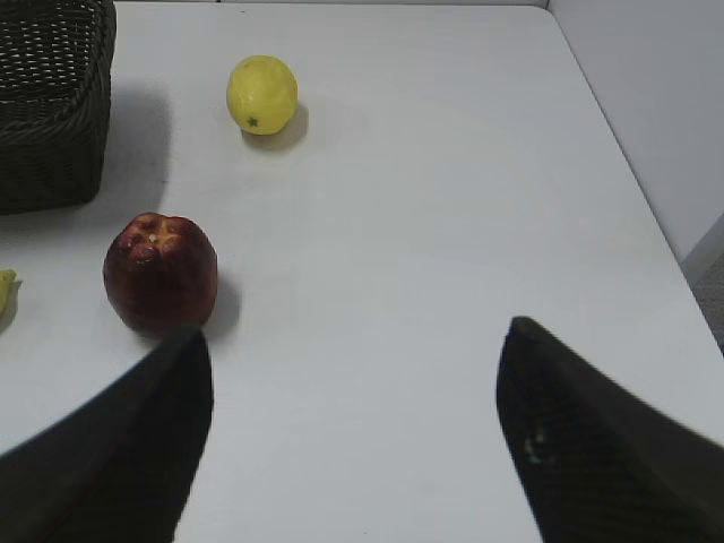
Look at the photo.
### Which is at a greater distance from the camera, the point at (139, 304) or the point at (283, 299)? Use a full sentence.
Seen from the camera, of the point at (139, 304) and the point at (283, 299) the further one is the point at (283, 299).

### Depth-wise, which is further back, the point at (19, 475) or the point at (234, 515)? Use a full sentence.
Comparing the point at (234, 515) and the point at (19, 475), the more distant object is the point at (234, 515).

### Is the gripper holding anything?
No, it's empty.

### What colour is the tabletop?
The tabletop is white.

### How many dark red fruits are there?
Just one.

### How far is the point at (220, 333) from me, looking through this camera? Use a full sentence.
In this image, the depth of the point at (220, 333) is roughly 37.4 cm.

### Is the apple near (161, 273) at a shallower depth than the point at (94, 66)?
yes

